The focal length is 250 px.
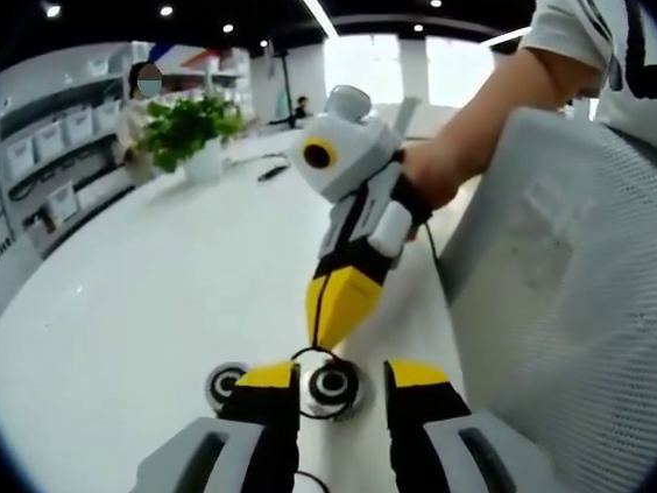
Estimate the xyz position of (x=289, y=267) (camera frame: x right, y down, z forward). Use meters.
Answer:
(-0.044, 0.024, 0.277)

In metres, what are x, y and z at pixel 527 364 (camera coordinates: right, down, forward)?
(0.145, 0.087, 0.122)

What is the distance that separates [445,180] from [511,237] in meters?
0.082

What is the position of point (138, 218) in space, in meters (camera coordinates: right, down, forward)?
(-0.529, -0.077, 0.534)

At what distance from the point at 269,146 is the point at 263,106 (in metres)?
3.857

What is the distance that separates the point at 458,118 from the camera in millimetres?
207

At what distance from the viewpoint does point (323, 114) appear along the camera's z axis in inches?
6.80

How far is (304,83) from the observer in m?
4.117

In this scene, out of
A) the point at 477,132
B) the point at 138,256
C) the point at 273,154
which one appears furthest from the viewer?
the point at 273,154

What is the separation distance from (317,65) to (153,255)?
5.015 meters

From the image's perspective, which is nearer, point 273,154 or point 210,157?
point 210,157

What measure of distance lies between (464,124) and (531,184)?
0.303 feet

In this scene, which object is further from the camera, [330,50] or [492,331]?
[330,50]

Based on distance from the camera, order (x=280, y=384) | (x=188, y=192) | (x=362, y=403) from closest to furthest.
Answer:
(x=280, y=384), (x=362, y=403), (x=188, y=192)

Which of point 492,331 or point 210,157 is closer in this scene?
point 492,331

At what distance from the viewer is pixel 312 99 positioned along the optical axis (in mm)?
4232

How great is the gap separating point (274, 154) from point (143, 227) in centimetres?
54.3

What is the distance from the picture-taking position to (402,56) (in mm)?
3482

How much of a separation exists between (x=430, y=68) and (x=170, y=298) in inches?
197.18

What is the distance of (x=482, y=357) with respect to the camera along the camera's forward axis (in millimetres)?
168

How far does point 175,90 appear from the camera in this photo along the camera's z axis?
2.182m

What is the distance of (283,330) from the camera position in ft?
0.662

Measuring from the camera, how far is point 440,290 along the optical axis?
0.218 metres
